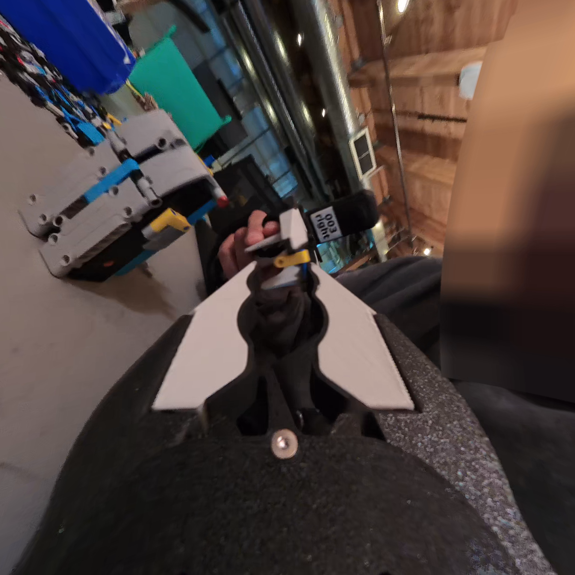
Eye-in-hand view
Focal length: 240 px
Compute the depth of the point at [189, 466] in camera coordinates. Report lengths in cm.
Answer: ~5 cm
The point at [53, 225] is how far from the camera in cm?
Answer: ~15 cm
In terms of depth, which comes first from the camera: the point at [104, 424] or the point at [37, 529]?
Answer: The point at [104, 424]
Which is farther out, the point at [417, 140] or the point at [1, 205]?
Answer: The point at [417, 140]
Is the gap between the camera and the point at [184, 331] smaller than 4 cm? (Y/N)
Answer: N
